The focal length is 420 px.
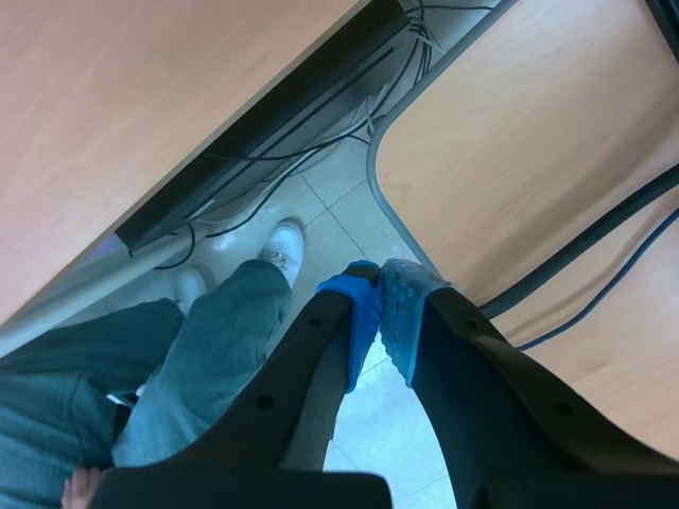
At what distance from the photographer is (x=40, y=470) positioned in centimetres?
69.6

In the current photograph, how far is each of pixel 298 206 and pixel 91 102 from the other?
0.778m

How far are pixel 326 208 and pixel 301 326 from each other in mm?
1054

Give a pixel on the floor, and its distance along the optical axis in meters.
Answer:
(350, 202), 1.121 meters

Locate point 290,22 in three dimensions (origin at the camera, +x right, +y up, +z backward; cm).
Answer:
(-4.3, 19.7, -33.9)

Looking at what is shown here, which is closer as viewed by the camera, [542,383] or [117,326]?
[542,383]

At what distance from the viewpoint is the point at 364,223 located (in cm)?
113.1

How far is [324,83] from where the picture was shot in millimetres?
498

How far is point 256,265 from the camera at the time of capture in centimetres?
110.3

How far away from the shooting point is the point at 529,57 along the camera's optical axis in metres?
0.318

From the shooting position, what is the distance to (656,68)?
0.314 m

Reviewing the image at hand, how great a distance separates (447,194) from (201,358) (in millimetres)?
699

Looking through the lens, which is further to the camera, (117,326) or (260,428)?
(117,326)

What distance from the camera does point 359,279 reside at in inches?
4.41

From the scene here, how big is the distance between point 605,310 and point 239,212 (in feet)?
3.144

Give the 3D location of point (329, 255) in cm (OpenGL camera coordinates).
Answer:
(-3.8, 2.3, -116.5)

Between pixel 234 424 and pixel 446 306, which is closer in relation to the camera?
pixel 234 424

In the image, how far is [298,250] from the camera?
44.42 inches
